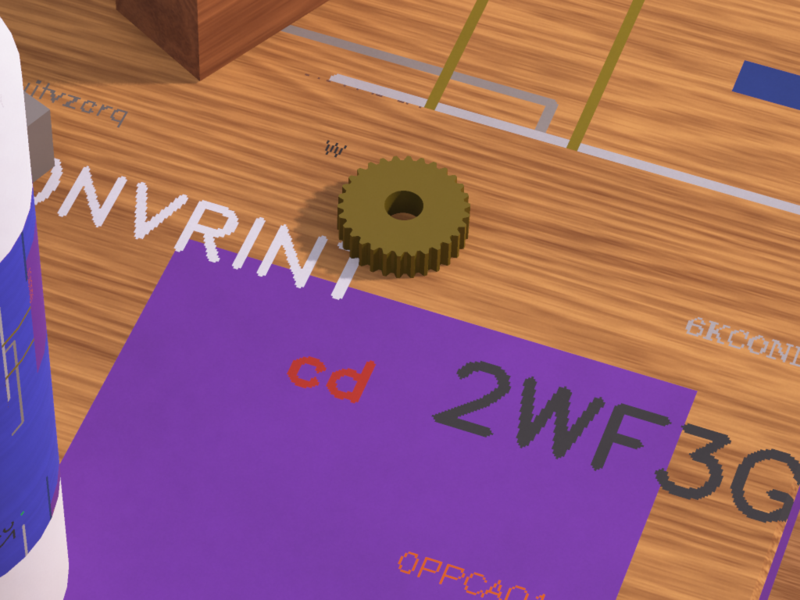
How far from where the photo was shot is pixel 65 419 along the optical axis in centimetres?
88.2

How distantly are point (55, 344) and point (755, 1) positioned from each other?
9.59 inches

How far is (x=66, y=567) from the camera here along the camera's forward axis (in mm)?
843

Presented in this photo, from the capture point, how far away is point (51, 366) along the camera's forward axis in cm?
89.3

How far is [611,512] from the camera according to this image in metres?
0.867

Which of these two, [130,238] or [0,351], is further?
[130,238]

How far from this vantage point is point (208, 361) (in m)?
0.895

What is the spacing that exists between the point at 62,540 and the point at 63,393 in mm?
66

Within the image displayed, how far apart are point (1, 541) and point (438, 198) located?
191 mm

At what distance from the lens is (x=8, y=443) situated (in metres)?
0.767

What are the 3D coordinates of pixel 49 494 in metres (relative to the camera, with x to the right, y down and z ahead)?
(-0.086, 0.048, 0.805)

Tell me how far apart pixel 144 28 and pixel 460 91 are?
9.6 centimetres

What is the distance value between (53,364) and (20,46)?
0.396 ft

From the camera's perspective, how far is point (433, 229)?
0.915 meters

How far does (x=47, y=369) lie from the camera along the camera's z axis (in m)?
0.779

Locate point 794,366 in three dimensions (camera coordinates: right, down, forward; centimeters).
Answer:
(10.9, 1.8, 89.9)

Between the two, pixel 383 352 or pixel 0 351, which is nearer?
pixel 0 351

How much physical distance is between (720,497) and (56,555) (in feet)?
0.584

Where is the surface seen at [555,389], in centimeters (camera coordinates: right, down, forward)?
(4.3, 2.4, 89.2)

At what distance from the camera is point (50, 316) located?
90.4 centimetres
